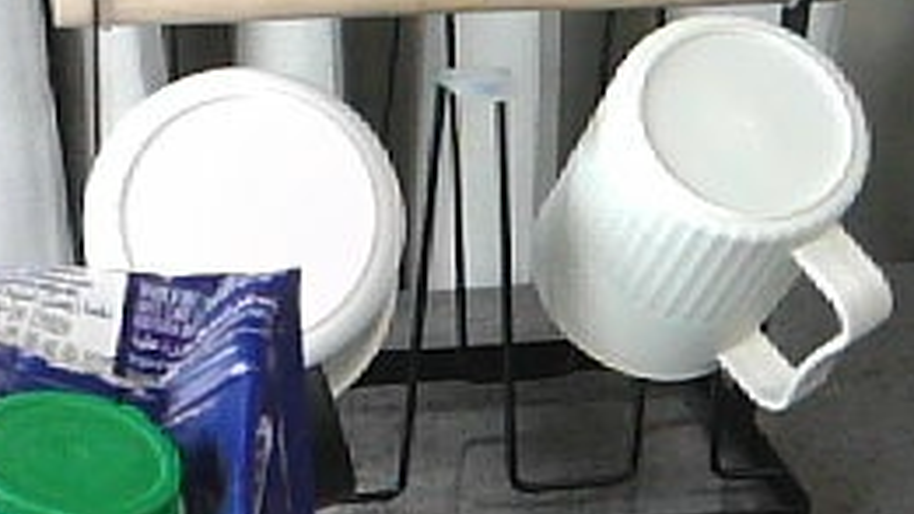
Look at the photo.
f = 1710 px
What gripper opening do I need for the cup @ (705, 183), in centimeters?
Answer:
Roughly 10.0cm.
